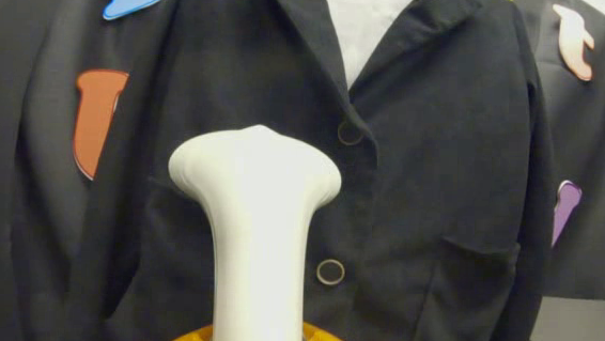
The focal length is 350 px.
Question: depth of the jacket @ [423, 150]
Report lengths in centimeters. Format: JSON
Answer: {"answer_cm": 28.4}

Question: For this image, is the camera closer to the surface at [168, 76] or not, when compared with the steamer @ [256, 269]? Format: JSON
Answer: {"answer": false}

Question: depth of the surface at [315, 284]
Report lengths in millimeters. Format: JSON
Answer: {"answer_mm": 260}

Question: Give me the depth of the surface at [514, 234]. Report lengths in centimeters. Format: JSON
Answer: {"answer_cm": 28.2}

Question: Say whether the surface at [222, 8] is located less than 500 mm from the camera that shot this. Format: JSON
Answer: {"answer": true}

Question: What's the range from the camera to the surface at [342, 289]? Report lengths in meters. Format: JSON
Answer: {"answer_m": 0.260}

